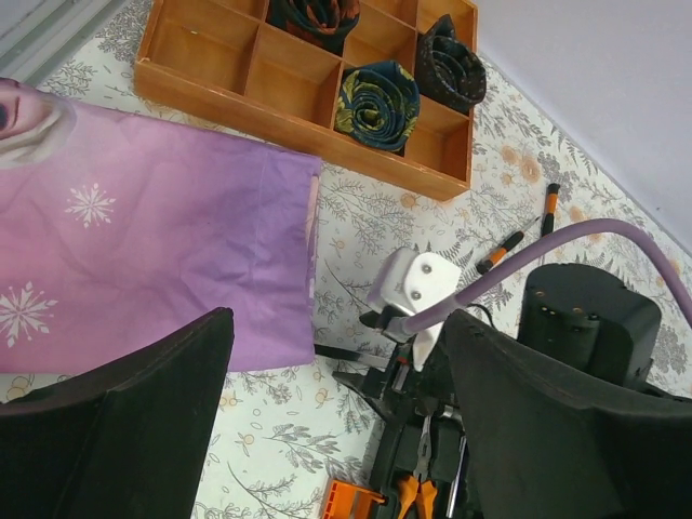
What distance is point (433, 202) from the camera at in centimetres? 50.2 centimeters
What distance is point (626, 107) from the camera at in centimetres? 59.0 centimeters
So is point (52, 240) further from the camera than 50 centimeters, would you say? Answer yes or no. no
Determine whether point (327, 163) is positioned farther from the camera than point (36, 218). Answer yes or no. yes
how far away is point (664, 298) from the camera in this shot
In centimetres, please. 68.8 centimeters
